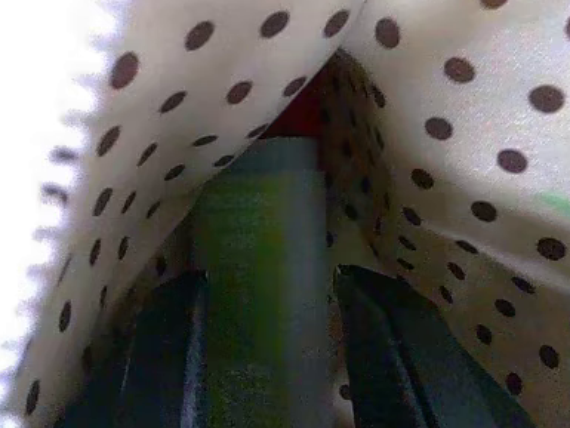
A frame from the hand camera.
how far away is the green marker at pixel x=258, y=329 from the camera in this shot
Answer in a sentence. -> In this image, the depth of the green marker at pixel x=258, y=329 is roughly 4.0 inches.
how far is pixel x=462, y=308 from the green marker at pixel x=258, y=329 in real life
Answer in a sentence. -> The distance from the green marker at pixel x=258, y=329 to pixel x=462, y=308 is 1.4 inches.
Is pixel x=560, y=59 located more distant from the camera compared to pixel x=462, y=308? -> No
